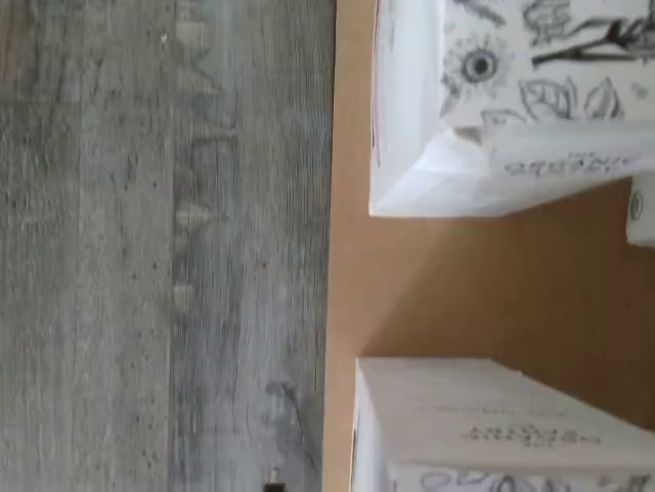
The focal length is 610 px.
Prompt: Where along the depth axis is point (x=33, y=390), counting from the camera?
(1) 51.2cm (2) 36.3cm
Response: (2)

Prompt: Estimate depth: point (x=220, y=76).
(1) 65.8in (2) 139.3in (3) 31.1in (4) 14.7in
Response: (4)

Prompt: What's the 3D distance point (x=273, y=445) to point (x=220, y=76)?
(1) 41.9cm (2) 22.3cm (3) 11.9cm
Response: (2)

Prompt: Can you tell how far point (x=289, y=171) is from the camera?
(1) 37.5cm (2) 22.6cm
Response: (1)

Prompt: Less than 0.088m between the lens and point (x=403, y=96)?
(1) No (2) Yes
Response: (1)

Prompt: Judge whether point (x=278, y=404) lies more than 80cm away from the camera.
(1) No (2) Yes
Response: (1)

